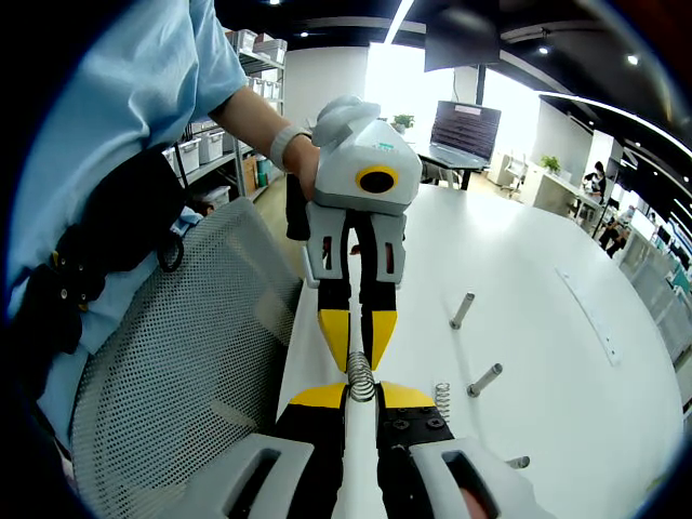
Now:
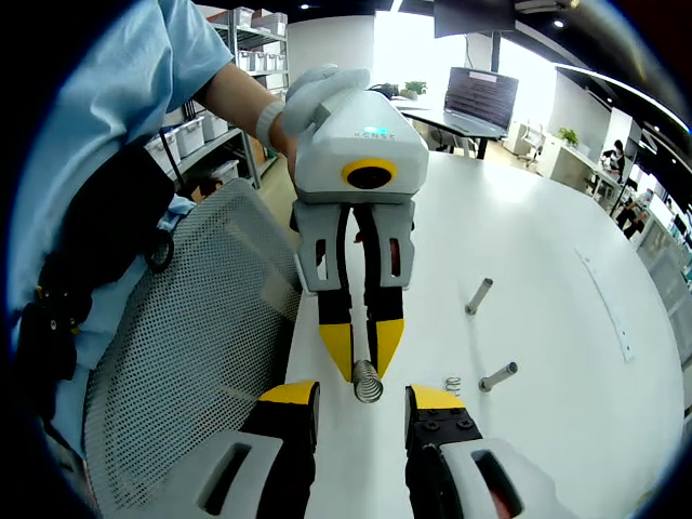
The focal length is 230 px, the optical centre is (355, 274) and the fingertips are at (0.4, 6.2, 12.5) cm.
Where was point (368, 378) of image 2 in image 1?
[362, 372]
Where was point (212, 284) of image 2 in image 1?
[215, 293]
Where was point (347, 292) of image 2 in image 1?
[348, 282]
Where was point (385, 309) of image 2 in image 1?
[380, 301]
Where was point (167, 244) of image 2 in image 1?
[177, 248]
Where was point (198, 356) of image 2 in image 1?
[194, 359]
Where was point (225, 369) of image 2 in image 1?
[220, 377]
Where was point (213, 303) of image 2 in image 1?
[214, 310]
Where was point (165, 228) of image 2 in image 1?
[177, 233]
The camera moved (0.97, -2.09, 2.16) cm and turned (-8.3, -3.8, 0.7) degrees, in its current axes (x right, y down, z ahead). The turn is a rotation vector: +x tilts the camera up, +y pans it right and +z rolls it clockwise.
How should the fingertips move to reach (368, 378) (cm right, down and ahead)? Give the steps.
Match in image 1: (362, 372)
Lens distortion: small
Corrected for the turn = (362, 372) rotated by (8.3, 3.8, -0.7) degrees = (378, 335)
Shift in y = 335 - 378 = -43 px
Pixels from centre = 335 - 274 = 61 px
Depth = (focal length × move down - pixels from centre × move ahead) / shift = (230 × (-2.09) - 61 × 2.16) / (-43) = (-480.7 - 131.76) / (-43) = -612.46 / (-43) = 14.2 cm
Right of the camera ≈ 0.9 cm
Down from the camera ≈ 7.0 cm
From the fingertips = (right, down, depth) - fingertips = (0.9, 7.0, 14.2) - (0.4, 6.2, 12.5) = (0.5, 0.8, 1.7) cm
Would closing now pinch that exact spot? no
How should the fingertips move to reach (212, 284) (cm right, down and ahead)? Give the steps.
Match in image 1: (215, 293)
Lens distortion: large, but it has little effect on this depth
Corrected for the turn = (215, 293) rotated by (8.3, 3.8, -0.7) degrees = (235, 261)
Shift in x = 235 - 212 = 23 px
Pixels from centre = 235 - 355 = -120 px
Depth = (focal length × move right - pixels from centre × move ahead) / shift = (230 × 0.97 - (-120) × 2.16) / 23 = (223.1 - (-259.2)) / 23 = 482.3 / 23 = 21.0 cm
Right of the camera ≈ -15.2 cm
Down from the camera ≈ 1.1 cm
From the fingertips = (right, down, depth) - fingertips = (-15.2, 1.1, 21.0) - (0.4, 6.2, 12.5) = (-15.6, -5.1, 8.5) cm
Would closing now pinch that exact spot? no
